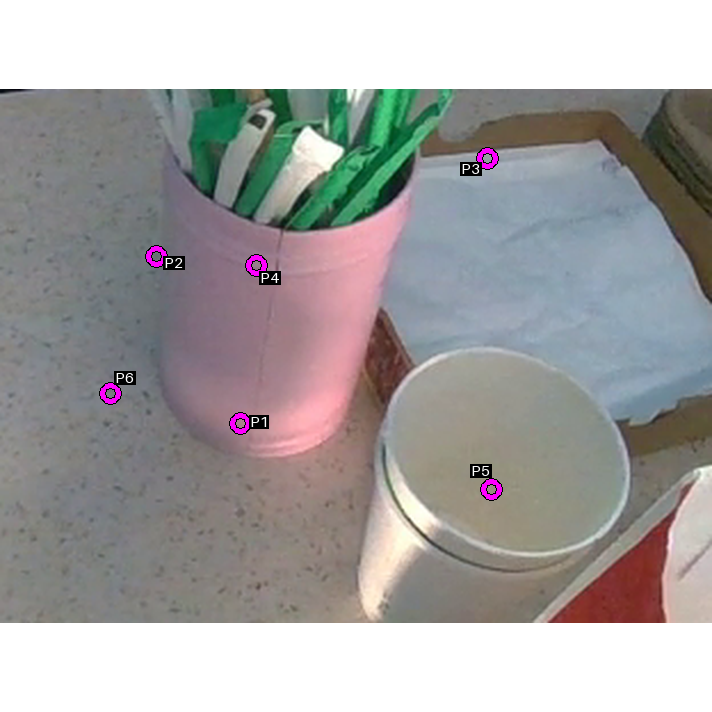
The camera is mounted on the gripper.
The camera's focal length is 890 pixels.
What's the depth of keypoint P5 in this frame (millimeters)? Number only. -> 390
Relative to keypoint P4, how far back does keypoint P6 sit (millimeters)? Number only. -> 113
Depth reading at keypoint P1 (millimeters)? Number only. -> 425
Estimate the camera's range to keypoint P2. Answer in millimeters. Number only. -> 517
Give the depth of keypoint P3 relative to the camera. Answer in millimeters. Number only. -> 572
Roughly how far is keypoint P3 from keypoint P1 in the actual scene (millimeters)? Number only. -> 253
